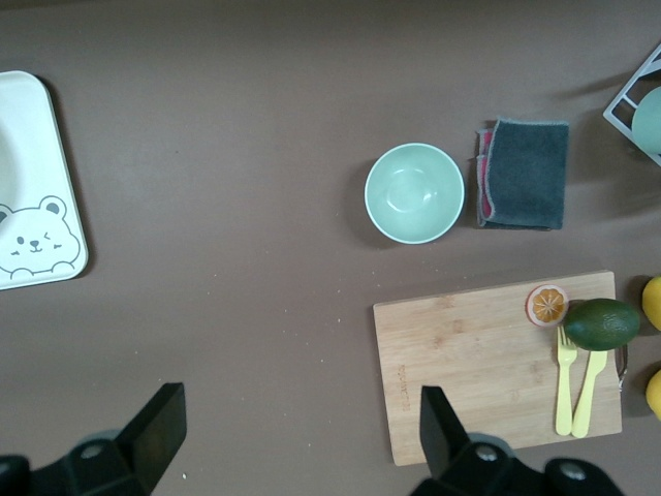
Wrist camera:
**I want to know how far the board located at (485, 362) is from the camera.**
54.8cm.

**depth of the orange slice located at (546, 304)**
53.5cm.

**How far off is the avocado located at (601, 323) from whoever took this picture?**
48.3cm.

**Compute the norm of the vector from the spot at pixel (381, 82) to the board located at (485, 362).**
40.1cm.

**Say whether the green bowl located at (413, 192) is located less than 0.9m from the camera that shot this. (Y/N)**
Y.

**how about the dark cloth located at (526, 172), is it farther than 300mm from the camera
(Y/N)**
Y.

